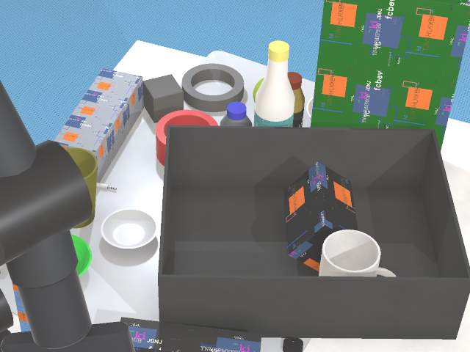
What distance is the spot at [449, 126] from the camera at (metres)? 1.66
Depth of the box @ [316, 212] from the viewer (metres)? 1.35
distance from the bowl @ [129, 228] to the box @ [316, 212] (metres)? 0.29
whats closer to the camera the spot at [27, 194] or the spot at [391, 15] spot at [27, 194]
